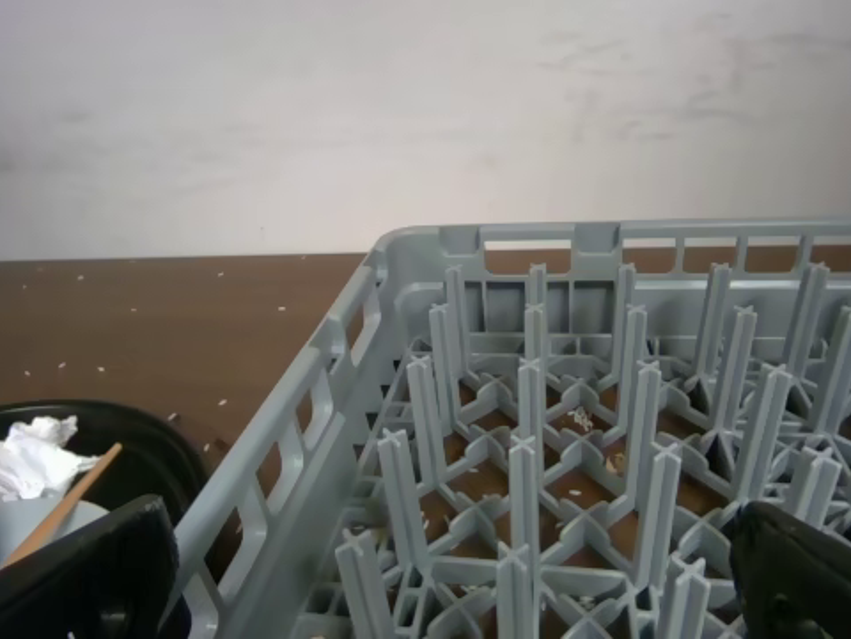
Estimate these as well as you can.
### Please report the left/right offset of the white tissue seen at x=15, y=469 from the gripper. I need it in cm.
26.3 to the left

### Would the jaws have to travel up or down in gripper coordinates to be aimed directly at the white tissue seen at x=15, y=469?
down

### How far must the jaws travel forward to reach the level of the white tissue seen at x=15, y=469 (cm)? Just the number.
20.3

